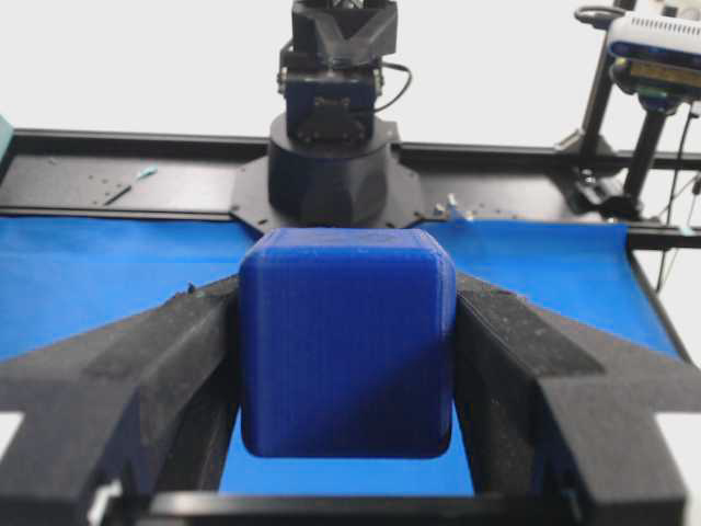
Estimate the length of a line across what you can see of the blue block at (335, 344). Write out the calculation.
Actual span ~ 4.1 cm
Edge pixels: (240, 344), (447, 344)
Span in the image = 447 - 240 = 207 px
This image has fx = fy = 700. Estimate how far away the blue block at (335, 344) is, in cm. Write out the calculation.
Depth = focal length * actual span / span in the image = 700 * 4.1 / 207 = 13.9 cm
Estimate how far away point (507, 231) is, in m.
0.718
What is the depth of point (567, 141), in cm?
86.8
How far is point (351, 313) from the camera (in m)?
0.136
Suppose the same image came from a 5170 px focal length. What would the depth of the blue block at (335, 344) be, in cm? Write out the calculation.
Depth = focal length * actual span / span in the image = 5170 * 4.1 / 207 = 102.4 cm
